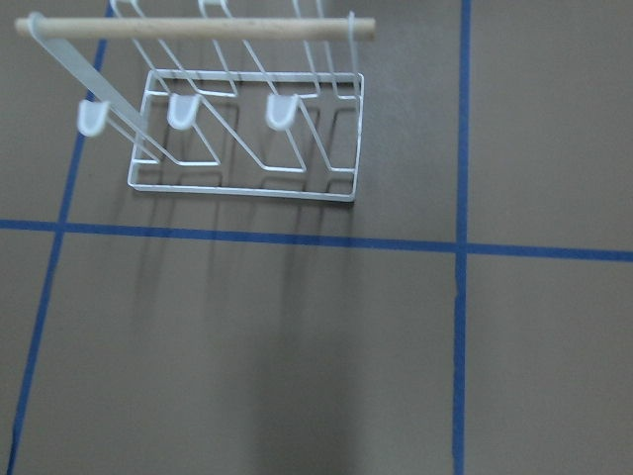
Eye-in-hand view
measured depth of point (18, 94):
51.3 cm.
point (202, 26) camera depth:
30.0 cm.
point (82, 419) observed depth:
42.3 cm.
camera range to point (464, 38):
47.3 cm.
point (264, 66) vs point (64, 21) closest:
Point (64, 21).
